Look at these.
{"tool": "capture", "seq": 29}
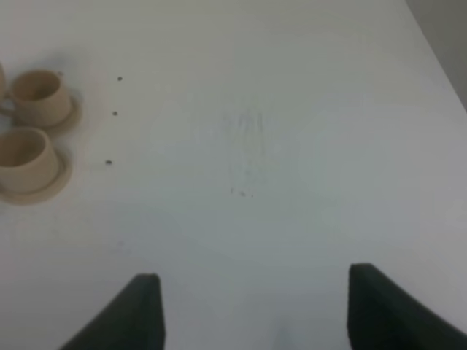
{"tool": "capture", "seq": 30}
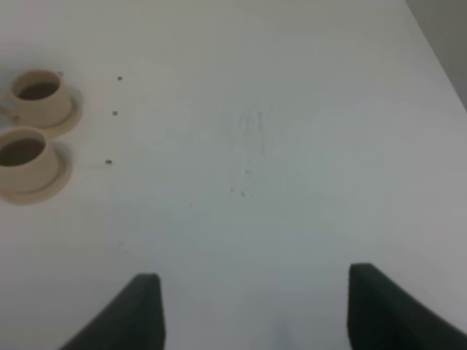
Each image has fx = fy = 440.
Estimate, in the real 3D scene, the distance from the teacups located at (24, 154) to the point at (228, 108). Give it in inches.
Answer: 7.8 inches
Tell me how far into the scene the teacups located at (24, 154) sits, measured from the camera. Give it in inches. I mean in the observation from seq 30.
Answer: 14.9 inches
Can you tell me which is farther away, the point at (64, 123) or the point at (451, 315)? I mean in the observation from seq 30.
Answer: the point at (64, 123)
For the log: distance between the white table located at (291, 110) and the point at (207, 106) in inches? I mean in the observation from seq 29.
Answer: 3.5 inches
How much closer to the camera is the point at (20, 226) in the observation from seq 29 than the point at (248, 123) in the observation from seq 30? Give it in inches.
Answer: 3.0 inches
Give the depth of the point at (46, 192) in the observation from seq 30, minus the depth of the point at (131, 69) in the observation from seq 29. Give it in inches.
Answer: -4.5 inches
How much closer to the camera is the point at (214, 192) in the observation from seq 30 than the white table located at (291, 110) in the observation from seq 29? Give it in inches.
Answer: 2.6 inches
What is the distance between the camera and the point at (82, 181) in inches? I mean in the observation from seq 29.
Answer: 15.7 inches
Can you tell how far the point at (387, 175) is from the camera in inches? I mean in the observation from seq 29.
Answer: 15.9 inches
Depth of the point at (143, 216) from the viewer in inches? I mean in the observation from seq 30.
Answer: 14.8 inches
